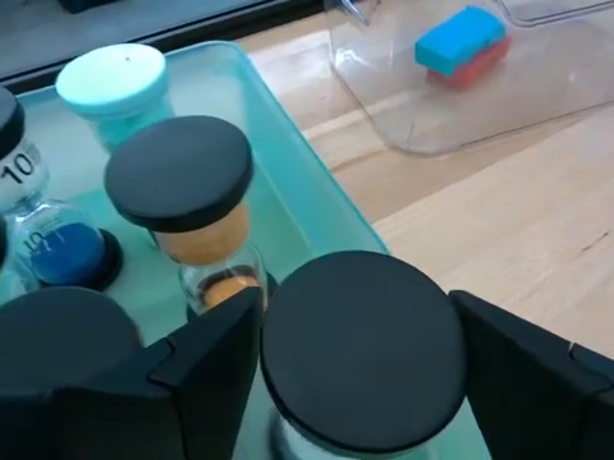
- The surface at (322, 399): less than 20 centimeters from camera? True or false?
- True.
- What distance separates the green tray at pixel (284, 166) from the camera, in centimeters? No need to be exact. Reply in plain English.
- Relative to the camera, the green tray at pixel (284, 166) sits at a depth of 23 centimeters.
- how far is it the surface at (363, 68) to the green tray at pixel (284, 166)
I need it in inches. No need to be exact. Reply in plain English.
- The vector from the surface at (363, 68) to the green tray at pixel (284, 166) has a length of 6 inches.
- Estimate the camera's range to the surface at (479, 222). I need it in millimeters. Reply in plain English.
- In this image, the depth of the surface at (479, 222) is roughly 237 millimeters.
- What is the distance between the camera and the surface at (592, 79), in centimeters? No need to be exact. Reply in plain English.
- The surface at (592, 79) sits 31 centimeters from the camera.
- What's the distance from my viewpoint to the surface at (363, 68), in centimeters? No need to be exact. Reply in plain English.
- The range from the camera to the surface at (363, 68) is 34 centimeters.
